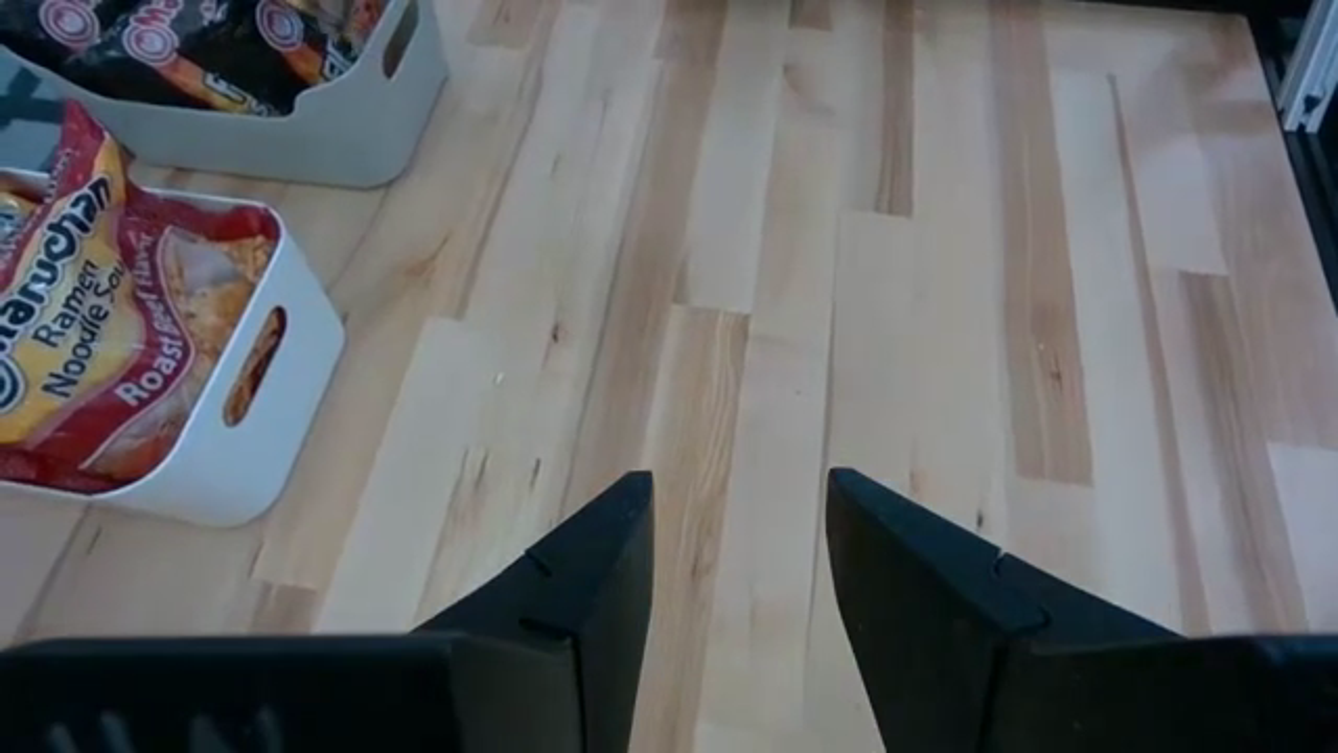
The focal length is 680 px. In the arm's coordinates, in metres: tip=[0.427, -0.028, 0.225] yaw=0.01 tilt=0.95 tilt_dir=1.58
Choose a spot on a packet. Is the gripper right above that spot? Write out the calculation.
Packet: at (132, 268)
Going straight down, the gripper lands at: (703, 716)
Gap right in the image ≈ -0.234 m
Gap up in the image ≈ 0.149 m
Image right, in the arm's axes = (cos(yaw), sin(yaw)) = (cos(0.01), sin(0.01)) = (1.000, 0.010)
Image up, in the arm's axes = (-sin(yaw), cos(yaw)) = (-0.010, 1.000)
Move = gap right × image right + gap up × image up = -0.234 × (1.000, 0.010) + 0.149 × (-0.010, 1.000) = (-0.235, 0.147) m
Target = tip + move = (0.427, -0.028) + (-0.235, 0.147) = (0.192, 0.119) m
Distance to move = √((-0.235)² + 0.147²) = 0.277 m
Lined up (within 0.02 m)? 0.277 ≥ 0.02, so no
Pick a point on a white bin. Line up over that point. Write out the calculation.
White bin: at (216, 482)
Going straight down, the gripper lands at: (703, 716)
Gap right in the image ≈ -0.208 m
Gap up in the image ≈ 0.083 m
Image right, in the arm's axes = (cos(yaw), sin(yaw)) = (cos(0.01), sin(0.01)) = (1.000, 0.010)
Image up, in the arm's axes = (-sin(yaw), cos(yaw)) = (-0.010, 1.000)
Move = gap right × image right + gap up × image up = -0.208 × (1.000, 0.010) + 0.083 × (-0.010, 1.000) = (-0.209, 0.081) m
Target = tip + move = (0.427, -0.028) + (-0.209, 0.081) = (0.218, 0.053) m
Distance to move = √((-0.209)² + 0.081²) = 0.224 m
Lined up before moving (within 0.02 m)? 0.224 ≥ 0.02, so no
